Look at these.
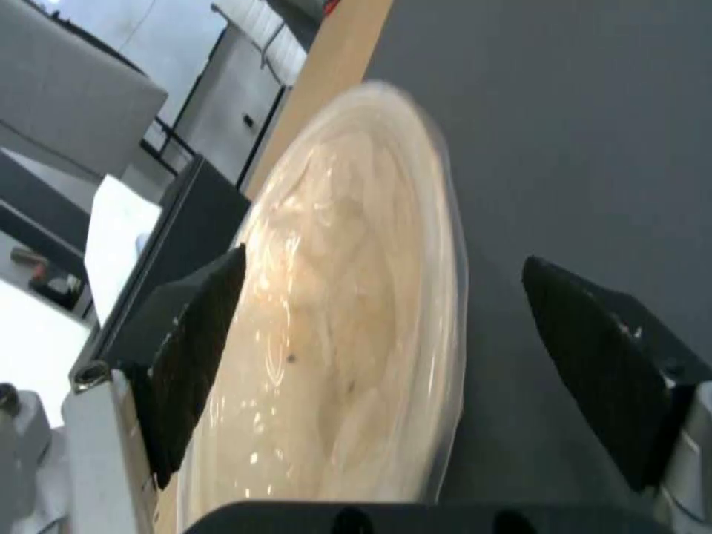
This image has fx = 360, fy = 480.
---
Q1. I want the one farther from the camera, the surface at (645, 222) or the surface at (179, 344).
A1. surface at (645, 222)

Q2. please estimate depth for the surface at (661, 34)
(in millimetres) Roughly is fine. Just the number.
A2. 160

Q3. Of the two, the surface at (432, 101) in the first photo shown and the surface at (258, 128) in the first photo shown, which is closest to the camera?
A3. surface at (432, 101) in the first photo shown

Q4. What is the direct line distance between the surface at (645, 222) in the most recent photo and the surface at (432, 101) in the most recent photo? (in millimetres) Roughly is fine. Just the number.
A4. 167

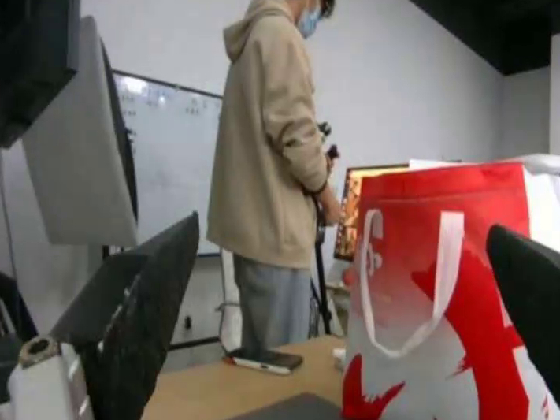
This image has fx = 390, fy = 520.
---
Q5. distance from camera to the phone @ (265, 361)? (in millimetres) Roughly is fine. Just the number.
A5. 782

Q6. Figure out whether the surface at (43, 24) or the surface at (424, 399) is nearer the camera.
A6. surface at (424, 399)

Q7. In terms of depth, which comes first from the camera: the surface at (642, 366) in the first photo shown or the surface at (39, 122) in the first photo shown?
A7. surface at (642, 366) in the first photo shown

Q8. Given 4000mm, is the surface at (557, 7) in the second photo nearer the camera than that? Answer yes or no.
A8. no

